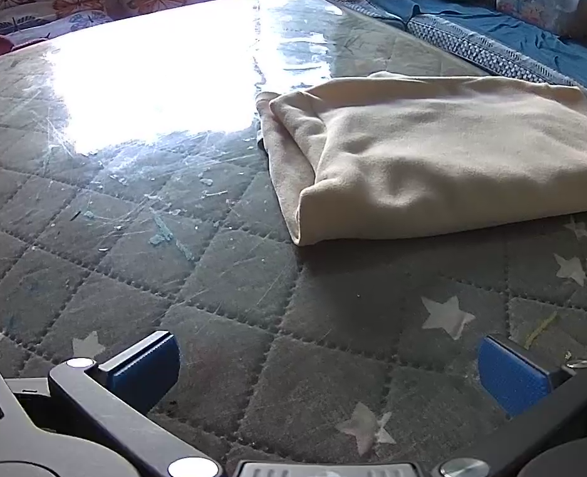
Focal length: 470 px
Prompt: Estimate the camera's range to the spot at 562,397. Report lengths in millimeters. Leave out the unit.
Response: 76

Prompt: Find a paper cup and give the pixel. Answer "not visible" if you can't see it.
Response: not visible

